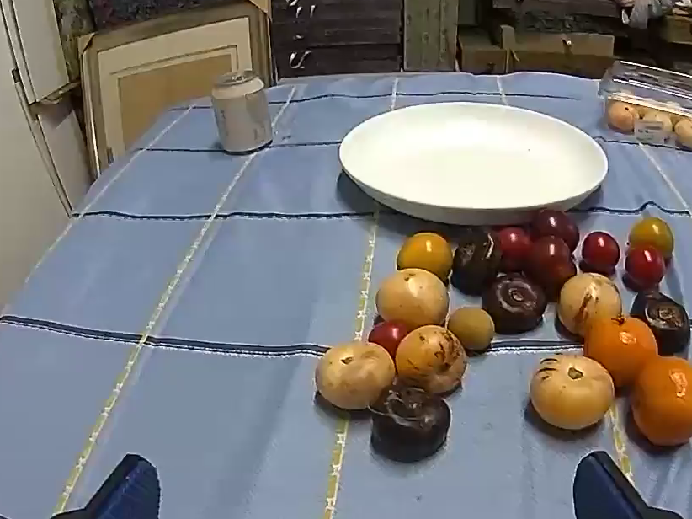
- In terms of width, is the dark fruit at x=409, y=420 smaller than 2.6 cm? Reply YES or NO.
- NO
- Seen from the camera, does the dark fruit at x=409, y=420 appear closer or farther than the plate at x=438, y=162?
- closer
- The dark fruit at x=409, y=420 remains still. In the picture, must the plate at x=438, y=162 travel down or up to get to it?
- down
